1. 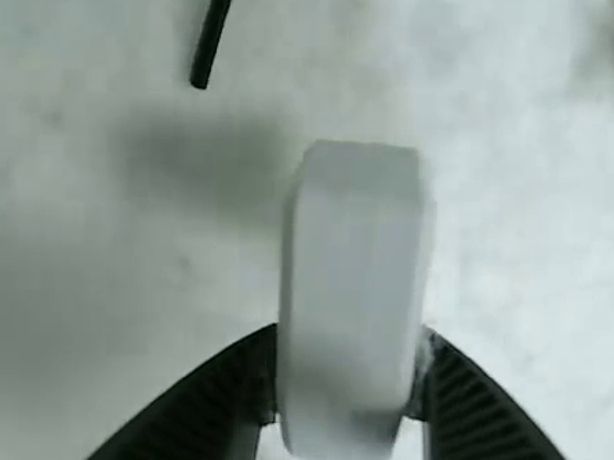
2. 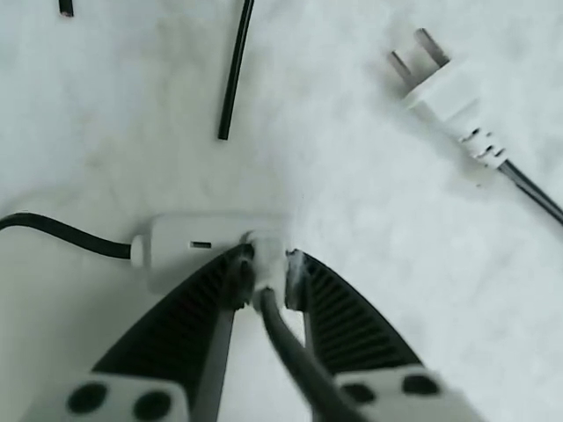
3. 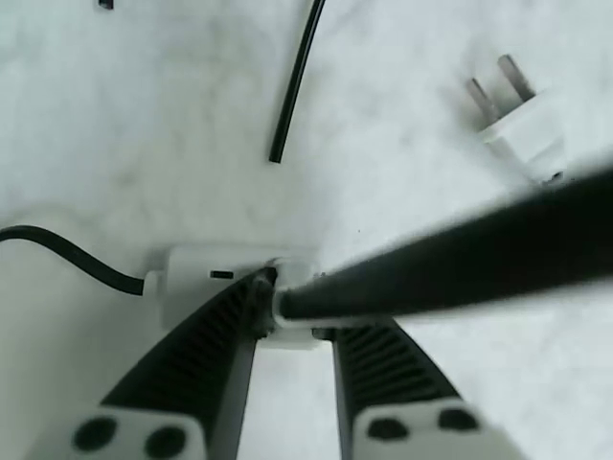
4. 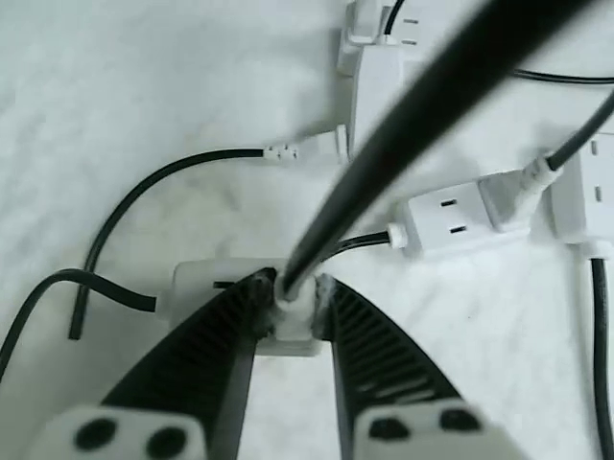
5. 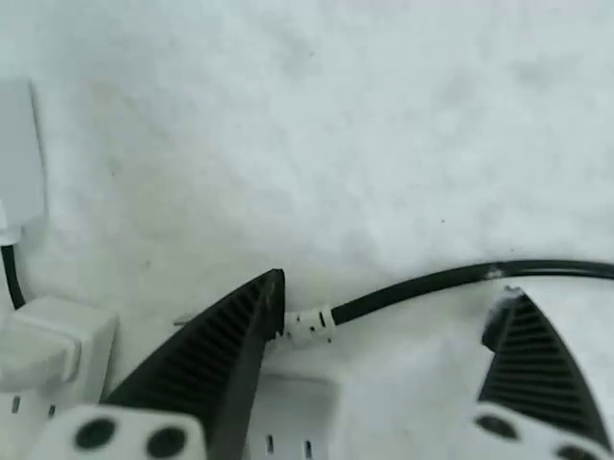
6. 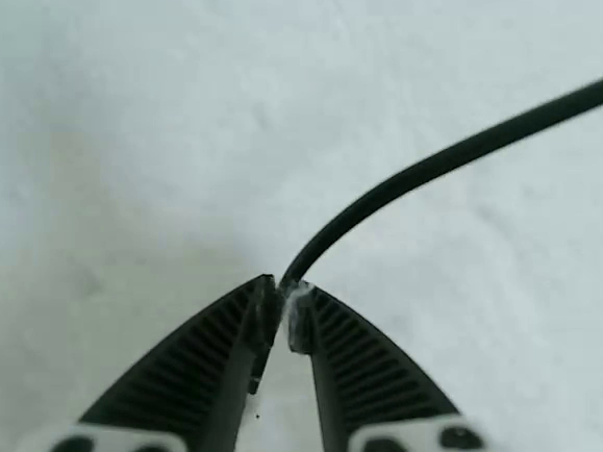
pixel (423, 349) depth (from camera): 158 mm.
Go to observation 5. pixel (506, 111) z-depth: 110 mm.
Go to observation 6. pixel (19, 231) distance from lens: 178 mm.
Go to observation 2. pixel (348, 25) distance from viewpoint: 140 mm.
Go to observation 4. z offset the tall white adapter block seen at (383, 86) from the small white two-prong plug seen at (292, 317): 56 mm.
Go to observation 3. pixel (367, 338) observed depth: 105 mm.
